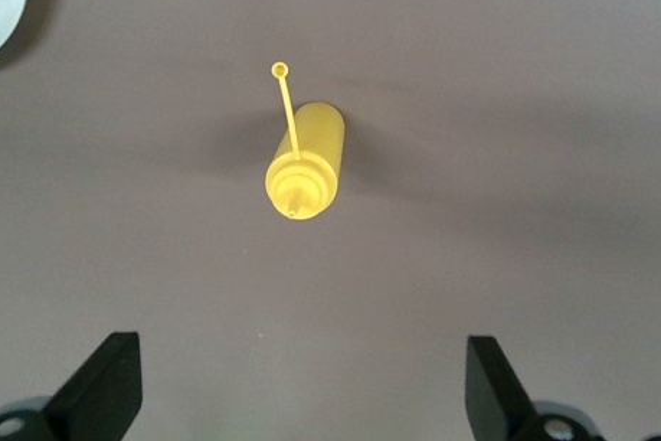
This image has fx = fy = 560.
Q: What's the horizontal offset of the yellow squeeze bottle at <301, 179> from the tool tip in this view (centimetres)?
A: Just about 1.5 cm to the left.
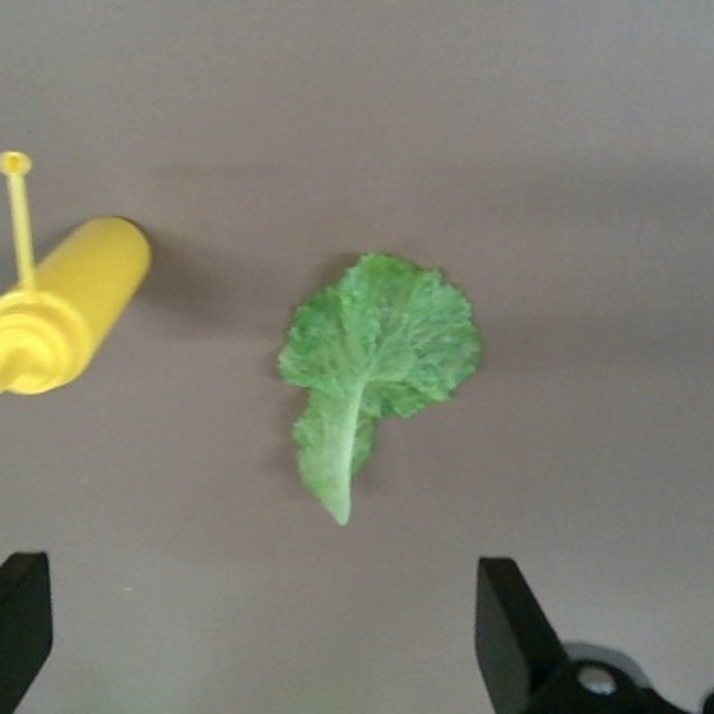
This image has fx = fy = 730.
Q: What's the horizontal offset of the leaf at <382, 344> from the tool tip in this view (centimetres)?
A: Just about 5.3 cm to the right.
